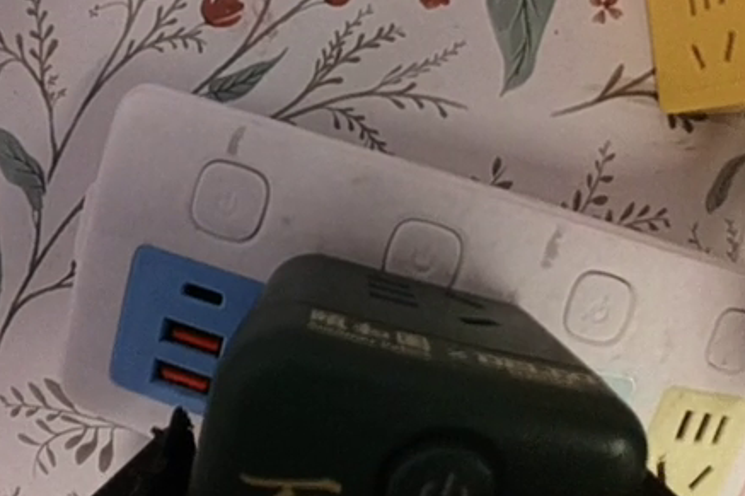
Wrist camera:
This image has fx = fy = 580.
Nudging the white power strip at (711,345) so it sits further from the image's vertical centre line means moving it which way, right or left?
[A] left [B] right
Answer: B
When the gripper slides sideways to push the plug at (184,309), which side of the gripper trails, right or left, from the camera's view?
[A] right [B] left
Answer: A
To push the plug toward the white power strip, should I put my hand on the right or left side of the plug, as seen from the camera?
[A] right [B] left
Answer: B
